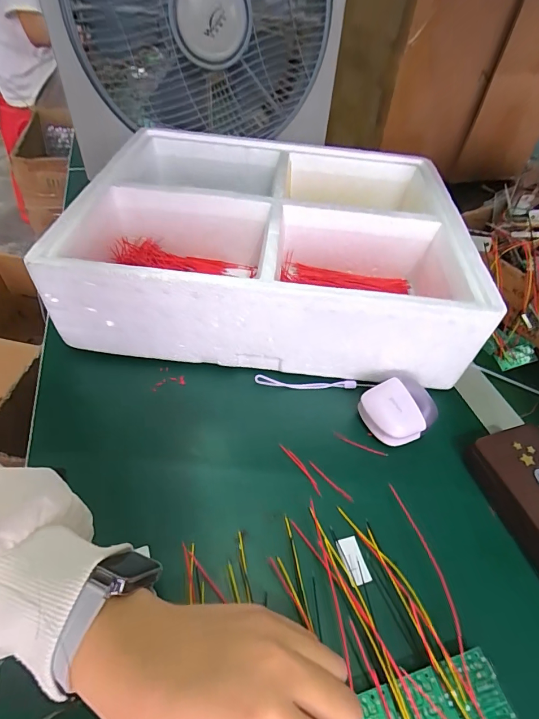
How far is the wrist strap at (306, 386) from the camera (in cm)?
37.6
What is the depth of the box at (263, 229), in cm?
43.3
